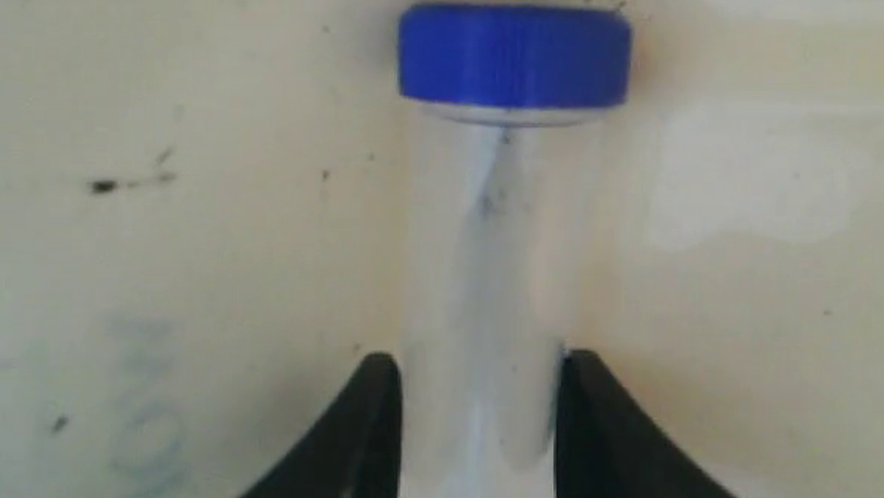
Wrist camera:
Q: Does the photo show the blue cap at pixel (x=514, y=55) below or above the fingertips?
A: above
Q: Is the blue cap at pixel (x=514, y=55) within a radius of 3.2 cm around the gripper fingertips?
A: no
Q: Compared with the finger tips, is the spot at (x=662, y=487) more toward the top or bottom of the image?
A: bottom
